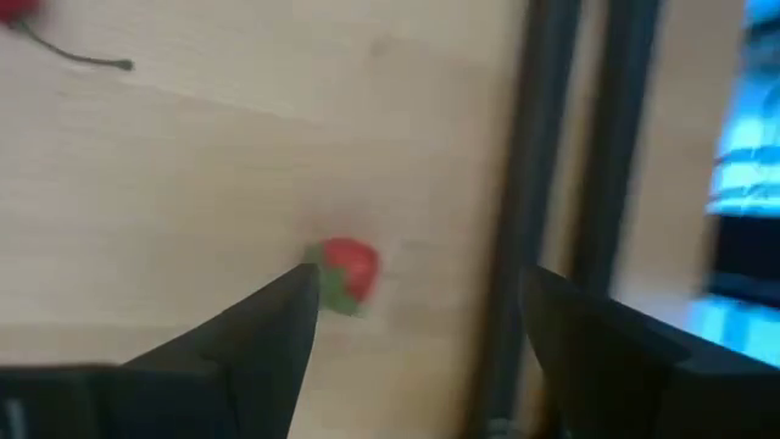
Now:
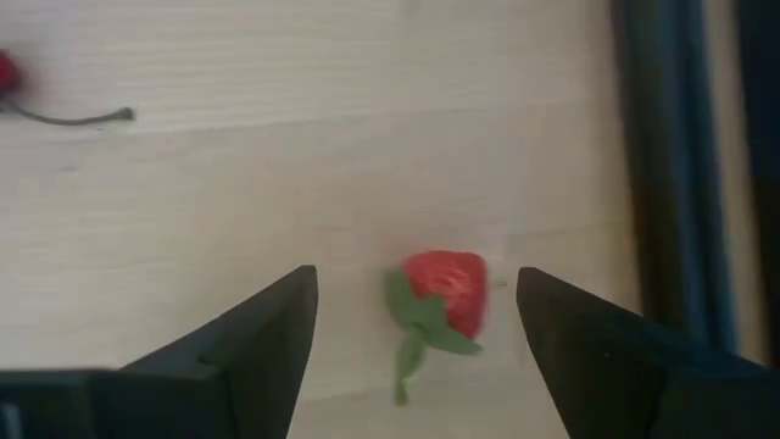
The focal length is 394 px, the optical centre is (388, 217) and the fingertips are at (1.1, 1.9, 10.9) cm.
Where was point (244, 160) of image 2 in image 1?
[215, 129]
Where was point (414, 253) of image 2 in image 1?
[331, 236]
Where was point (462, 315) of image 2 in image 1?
[355, 288]
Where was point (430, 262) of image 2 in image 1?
[341, 245]
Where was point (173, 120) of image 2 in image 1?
[164, 80]
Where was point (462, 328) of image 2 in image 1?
[352, 297]
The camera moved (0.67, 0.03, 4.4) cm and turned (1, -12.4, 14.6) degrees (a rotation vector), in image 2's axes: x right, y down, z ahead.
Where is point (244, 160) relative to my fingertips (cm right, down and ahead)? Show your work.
Match in image 1: (215, 129)
Lens distortion: small
Without the rotation = (215, 129) rotated by (-1, 12.4, -14.6) degrees = (295, 175)
Shift in x = 295 - 244 = 51 px
Pixels from centre = 295 - 388 = -93 px
Depth = (focal length * move right - pixels from centre * move ahead) / shift = (394 * 0.67 - (-93) * 4.4) / 51 = (263.98 - (-409.2)) / 51 = 673.18 / 51 = 13.2 cm
Right of the camera = (x - centre x) * depth / focal length = (244 - 388) * 13.2 / 394 = -4.8 cm
Down from the camera = (y - centre y) * depth / focal length = (160 - 217) * 13.2 / 394 = -1.9 cm
Offset = (right, down, depth) - fingertips = (-4.8, -1.9, 13.2) - (1.1, 1.9, 10.9) = (-5.9, -3.8, 2.3) cm
Between the fingers? no
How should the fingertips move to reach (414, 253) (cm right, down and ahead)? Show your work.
Match in image 1: (331, 236)
Lens distortion: small
Without the rotation = (331, 236) rotated by (-1, 12.4, -14.6) degrees = (423, 246)
Shift in x = 423 - 414 = 9 px, too small to triangulate
Depth: about 13.4 cm
Right of the camera = (x - centre x) * depth / focal length = (414 - 388) * 13.4 / 394 = 0.9 cm
Down from the camera = (y - centre y) * depth / focal length = (253 - 217) * 13.4 / 394 = 1.2 cm
Offset = (right, down, depth) - fingertips = (0.9, 1.2, 13.4) - (1.1, 1.9, 10.9) = (-0.2, -0.7, 2.5) cm
Between the fingers? no
